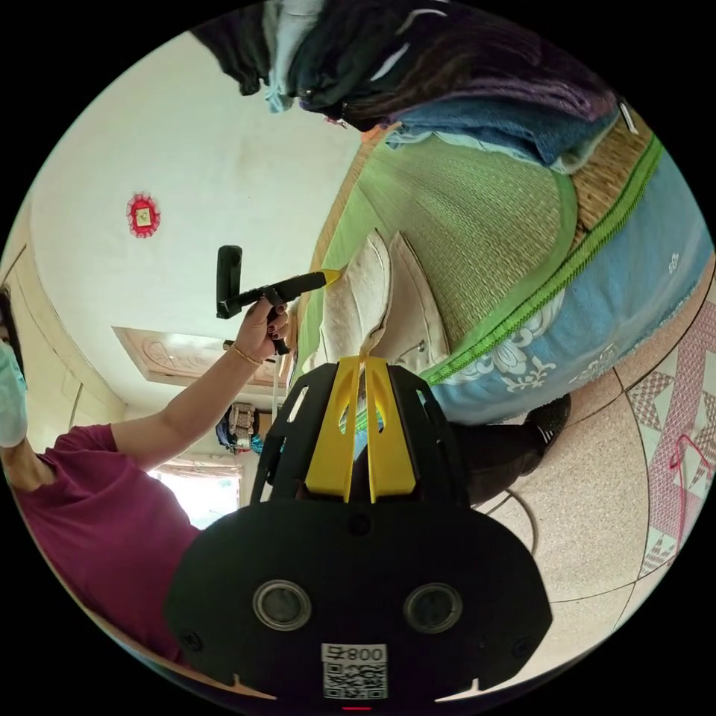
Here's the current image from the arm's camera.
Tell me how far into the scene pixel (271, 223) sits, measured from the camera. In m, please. Pixel (271, 223) sits about 1.012 m away.
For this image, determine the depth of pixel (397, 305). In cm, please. The depth is 29.6 cm.
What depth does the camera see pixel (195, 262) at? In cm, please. 107.8 cm or so.
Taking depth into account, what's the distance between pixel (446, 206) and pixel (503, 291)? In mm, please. 163 mm or so.
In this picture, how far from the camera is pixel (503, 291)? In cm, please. I'd estimate 16.1 cm.
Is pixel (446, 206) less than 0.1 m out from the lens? no
